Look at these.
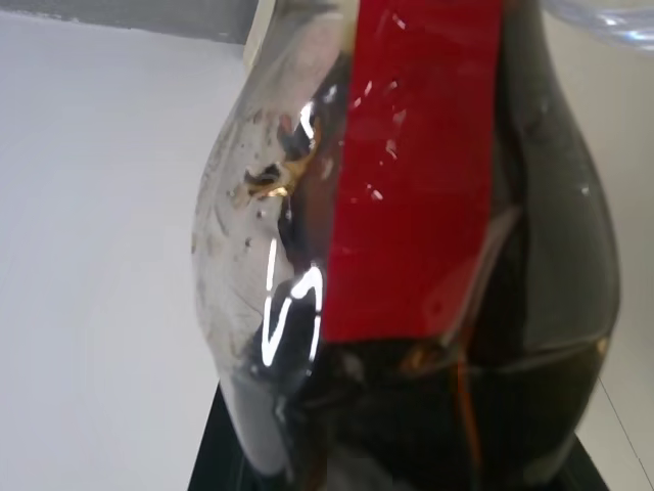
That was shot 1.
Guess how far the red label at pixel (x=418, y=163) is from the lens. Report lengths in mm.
91

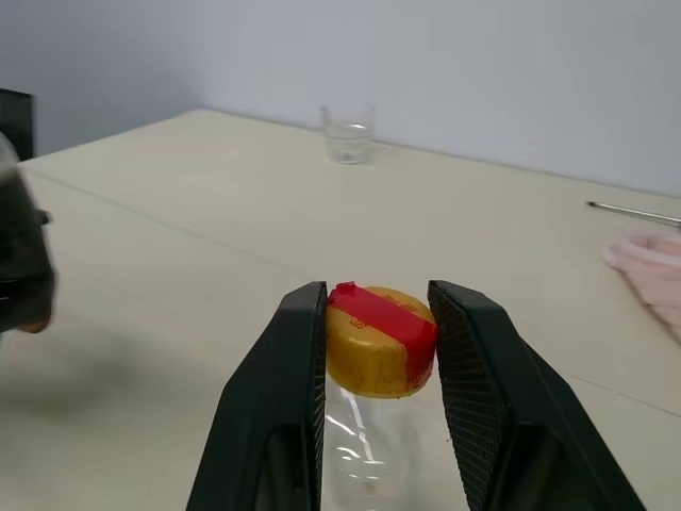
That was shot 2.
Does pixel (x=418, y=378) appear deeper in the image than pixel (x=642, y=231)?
No

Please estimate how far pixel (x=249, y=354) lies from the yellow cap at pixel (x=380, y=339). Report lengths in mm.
27

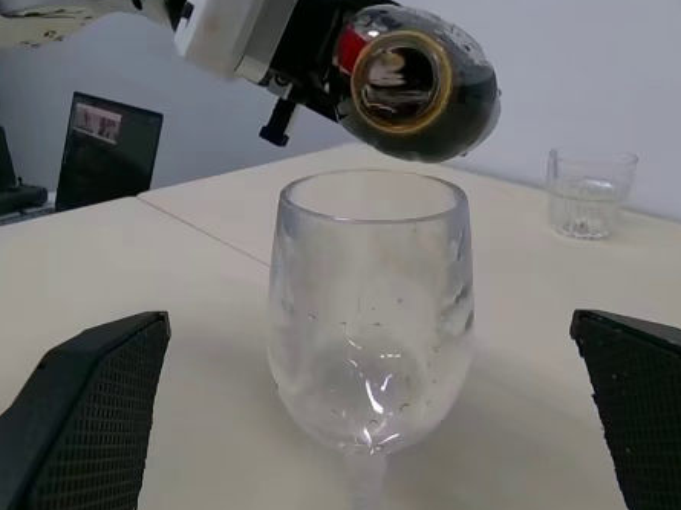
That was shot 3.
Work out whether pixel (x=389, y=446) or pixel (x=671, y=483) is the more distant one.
pixel (x=389, y=446)

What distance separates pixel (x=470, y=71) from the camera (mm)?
209

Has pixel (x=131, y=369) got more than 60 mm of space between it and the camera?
Yes

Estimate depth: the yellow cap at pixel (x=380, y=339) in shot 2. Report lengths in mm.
84

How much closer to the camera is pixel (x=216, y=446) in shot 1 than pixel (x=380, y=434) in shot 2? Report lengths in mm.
197

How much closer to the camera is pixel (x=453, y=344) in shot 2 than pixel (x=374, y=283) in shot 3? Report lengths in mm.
103

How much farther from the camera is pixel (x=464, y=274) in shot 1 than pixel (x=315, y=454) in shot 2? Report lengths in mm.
27

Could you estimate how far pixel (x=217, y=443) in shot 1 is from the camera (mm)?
62

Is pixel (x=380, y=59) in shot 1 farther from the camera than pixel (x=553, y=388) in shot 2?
Yes

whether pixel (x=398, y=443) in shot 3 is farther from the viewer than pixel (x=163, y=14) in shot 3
No

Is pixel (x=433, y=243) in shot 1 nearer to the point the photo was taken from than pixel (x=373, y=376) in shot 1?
No

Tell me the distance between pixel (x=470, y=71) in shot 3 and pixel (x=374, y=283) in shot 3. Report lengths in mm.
83

